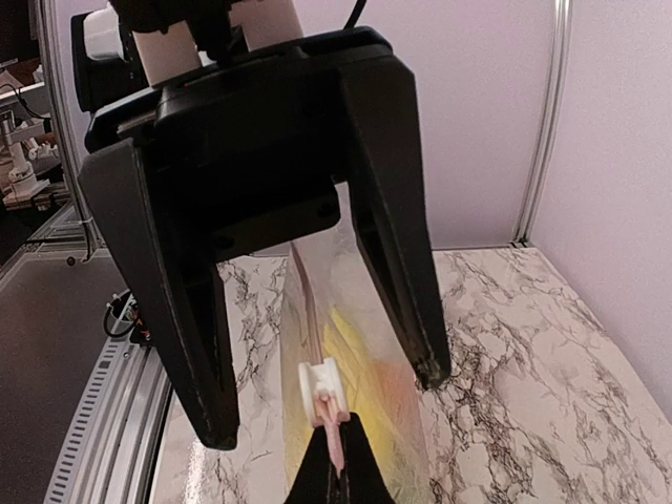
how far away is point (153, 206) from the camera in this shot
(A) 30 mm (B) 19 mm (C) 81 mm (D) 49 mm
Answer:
C
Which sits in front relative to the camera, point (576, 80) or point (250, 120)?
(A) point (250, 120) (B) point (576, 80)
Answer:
A
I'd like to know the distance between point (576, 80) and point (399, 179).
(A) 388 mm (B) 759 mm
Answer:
B
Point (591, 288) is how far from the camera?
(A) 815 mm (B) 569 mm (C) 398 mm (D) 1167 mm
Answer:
B
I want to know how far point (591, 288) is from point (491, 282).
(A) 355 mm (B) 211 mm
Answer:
B
